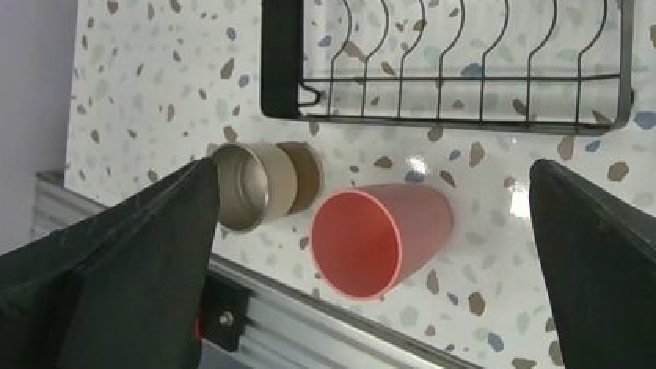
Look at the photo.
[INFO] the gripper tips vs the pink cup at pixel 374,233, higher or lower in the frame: Higher.
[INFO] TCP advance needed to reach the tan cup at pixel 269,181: 0.190 metres.
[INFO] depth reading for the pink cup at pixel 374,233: 0.484 metres.
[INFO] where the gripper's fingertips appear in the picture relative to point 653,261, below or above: Above.
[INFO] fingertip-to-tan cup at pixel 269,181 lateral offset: 0.088 metres left.
